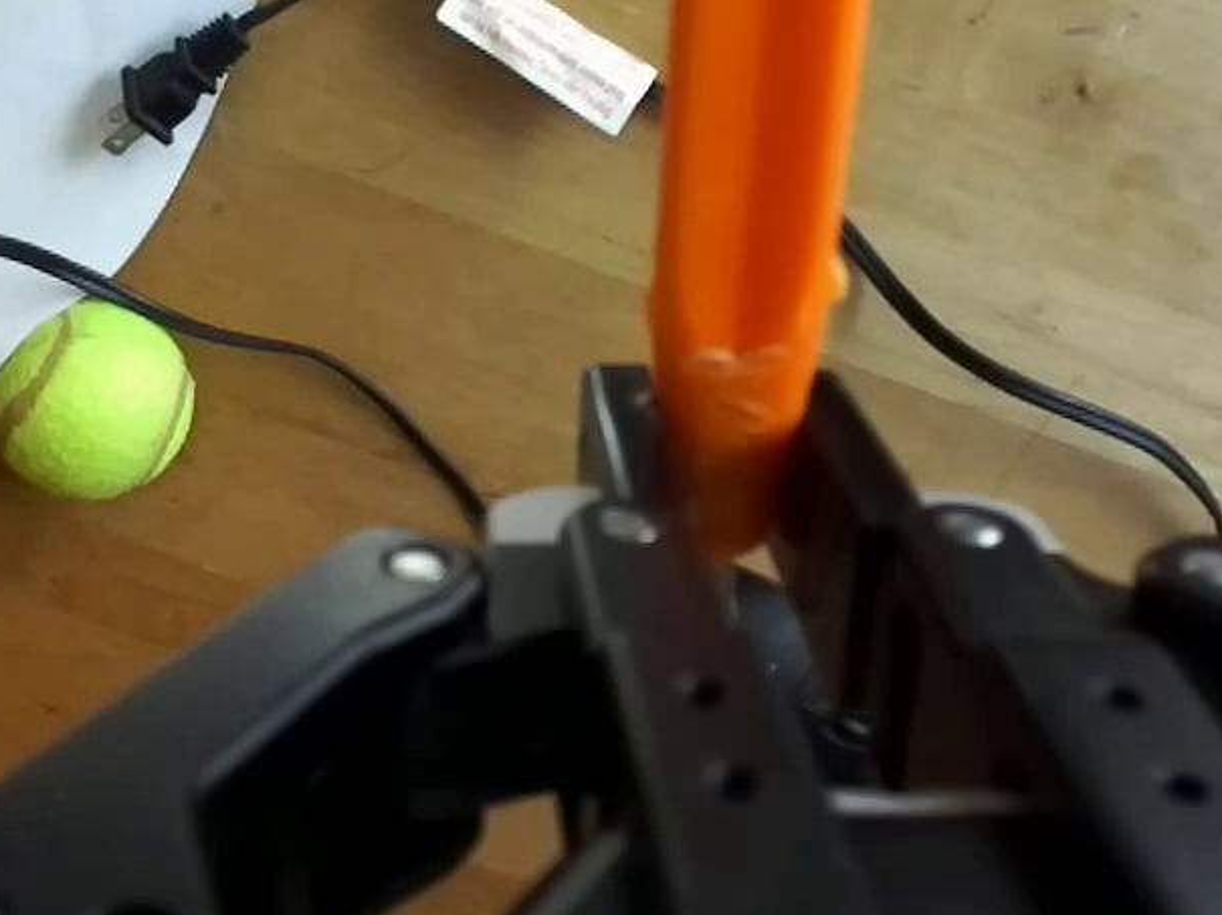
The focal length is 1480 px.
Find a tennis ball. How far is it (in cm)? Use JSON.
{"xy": [87, 400], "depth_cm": 44.5}
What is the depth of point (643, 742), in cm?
9.2
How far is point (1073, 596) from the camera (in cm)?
11.9
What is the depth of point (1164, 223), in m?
0.460
